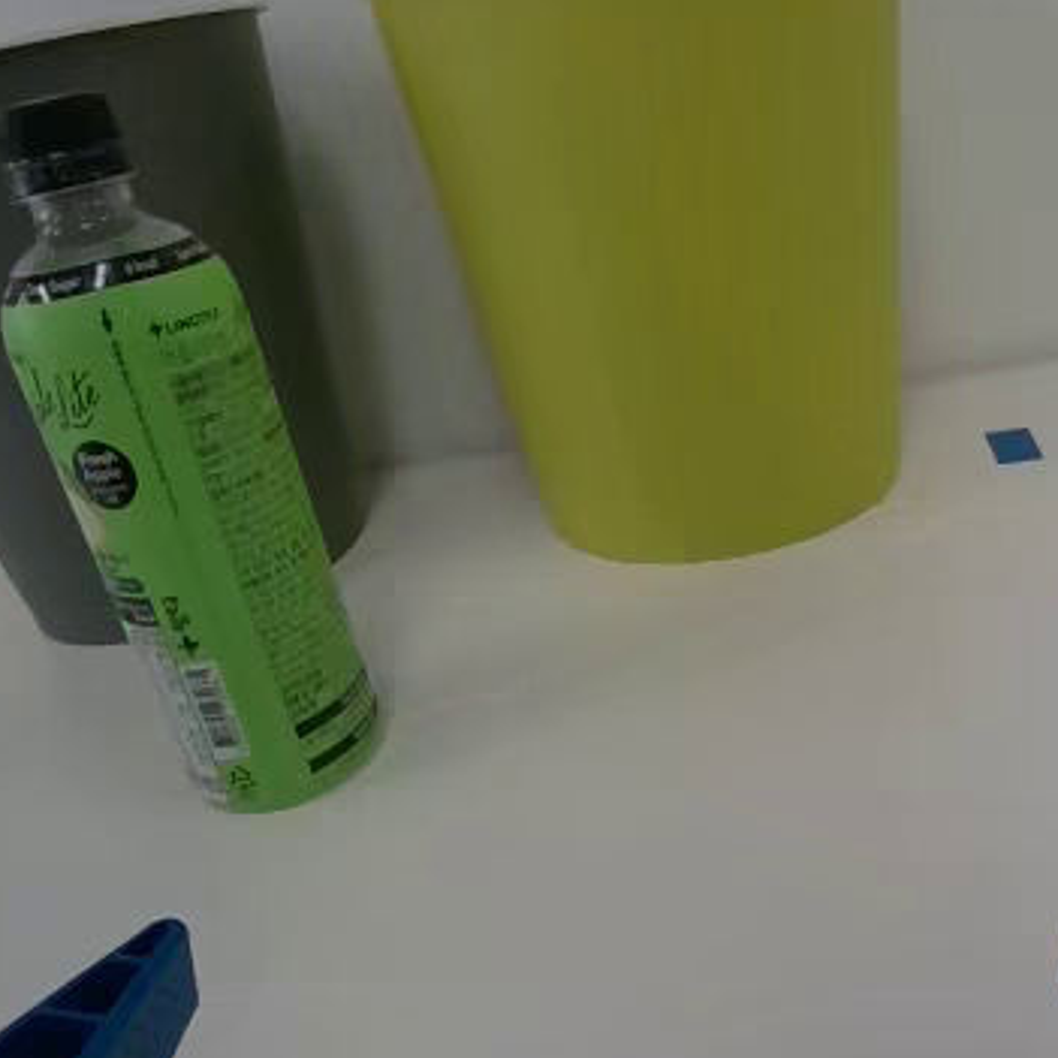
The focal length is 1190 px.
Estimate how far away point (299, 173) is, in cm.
58.2
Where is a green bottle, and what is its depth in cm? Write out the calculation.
Position in the image: (182, 510)
Endpoints: (41, 100), (299, 802)
Apparent size = sqrt((299 - 41)^2 + (802 - 100)^2) = 748 px
Real size ≈ 20.7 cm
Depth = focal length * real size / apparent size = 1190 * 20.7 / 748 = 32.9 cm
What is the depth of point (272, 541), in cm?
34.2
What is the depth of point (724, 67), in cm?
37.9
